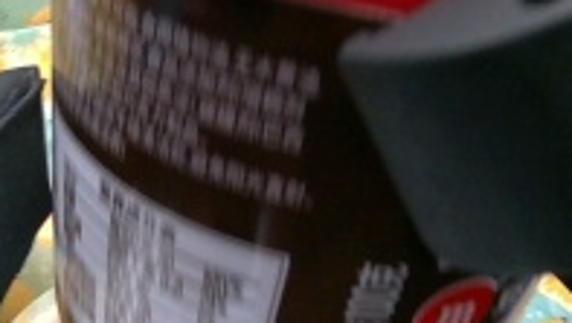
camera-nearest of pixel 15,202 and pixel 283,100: Pixel 283,100.
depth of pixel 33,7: 10.1 inches.
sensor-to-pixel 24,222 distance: 3.4 inches.
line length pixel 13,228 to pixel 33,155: 0.4 inches.
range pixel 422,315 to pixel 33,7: 9.5 inches.
